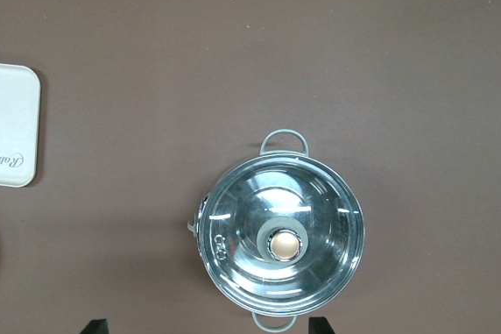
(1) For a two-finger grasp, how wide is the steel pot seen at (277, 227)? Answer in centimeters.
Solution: Approximately 24.6 cm.
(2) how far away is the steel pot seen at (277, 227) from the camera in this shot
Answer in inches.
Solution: The depth is 18.6 in.
